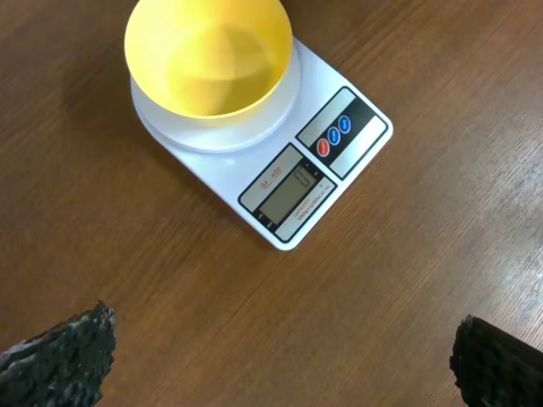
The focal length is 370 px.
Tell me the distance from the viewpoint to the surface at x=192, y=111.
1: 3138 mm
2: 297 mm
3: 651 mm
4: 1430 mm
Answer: 2
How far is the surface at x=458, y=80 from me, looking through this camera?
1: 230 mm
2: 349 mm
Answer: 2
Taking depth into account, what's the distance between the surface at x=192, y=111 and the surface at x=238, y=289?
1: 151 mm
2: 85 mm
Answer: 1
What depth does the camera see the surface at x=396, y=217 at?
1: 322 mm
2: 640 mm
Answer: 1
